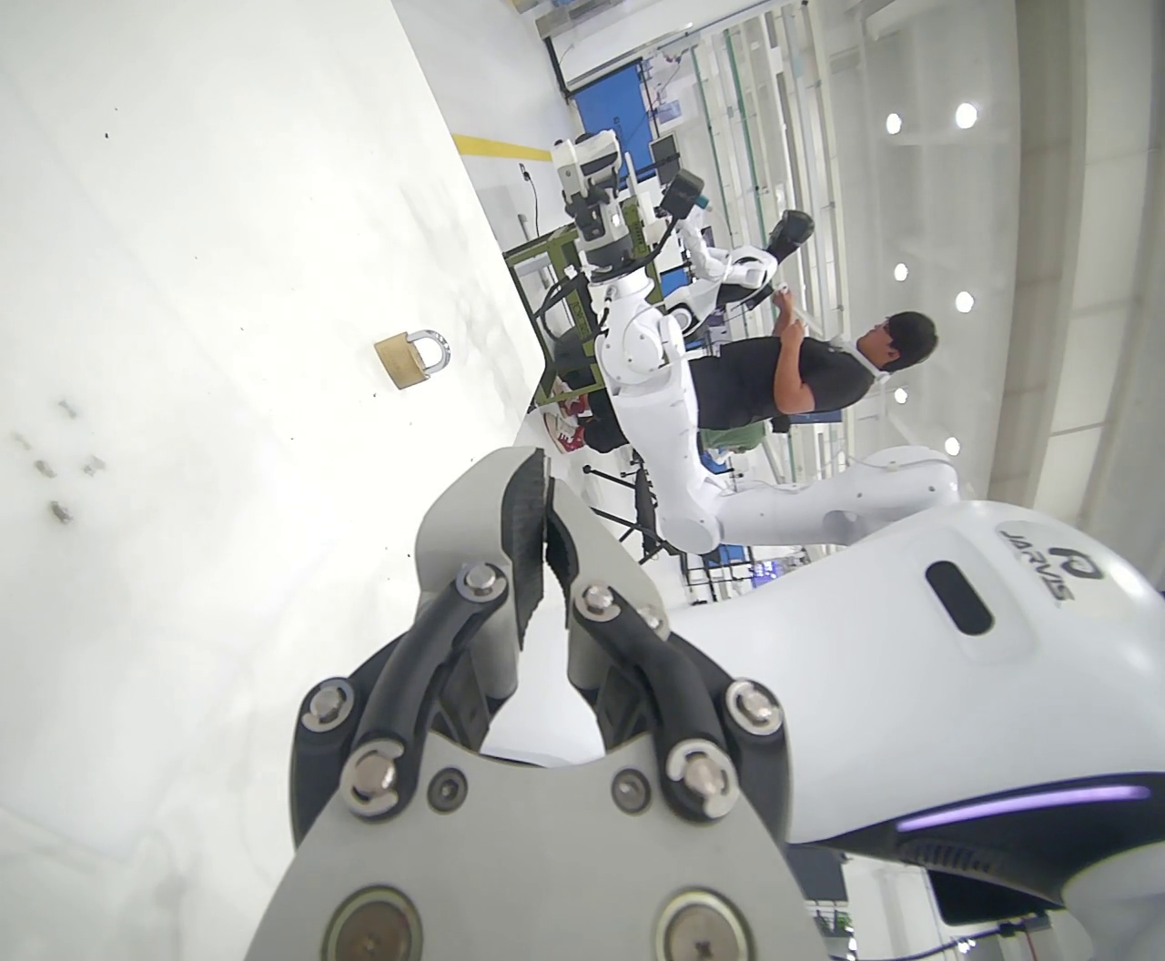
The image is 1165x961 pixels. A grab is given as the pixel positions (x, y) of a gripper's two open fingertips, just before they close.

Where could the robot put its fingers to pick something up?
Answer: [[390, 319], [436, 391]]

